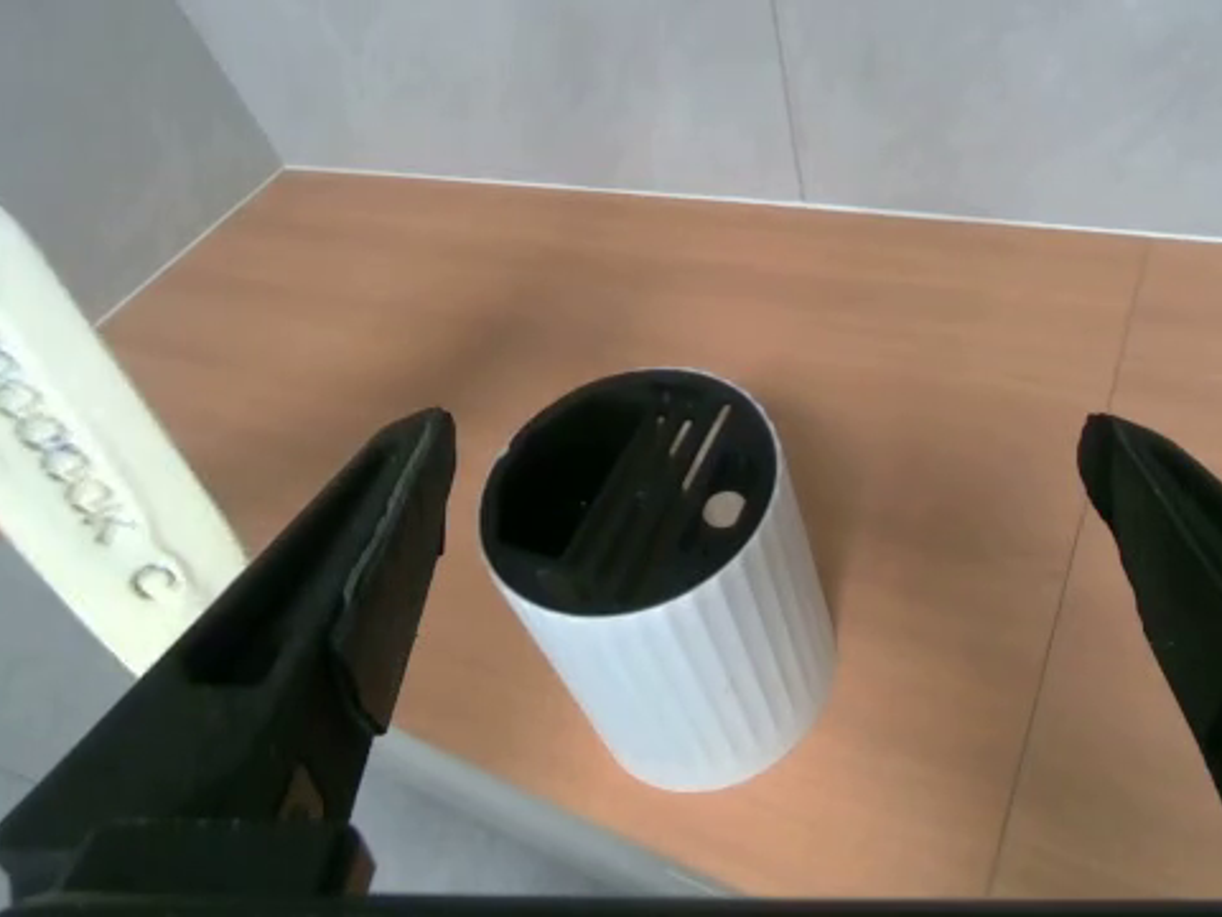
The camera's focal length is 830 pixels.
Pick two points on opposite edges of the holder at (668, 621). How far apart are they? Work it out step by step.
Physical span ≈ 24.4 cm
Edge pixels: (596, 380), (719, 787)
Apparent span = √((719 - 596)² + (787 - 380)²) = 425 px
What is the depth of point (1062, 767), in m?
0.459
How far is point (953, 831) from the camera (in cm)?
45.0
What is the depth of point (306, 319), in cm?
95.9
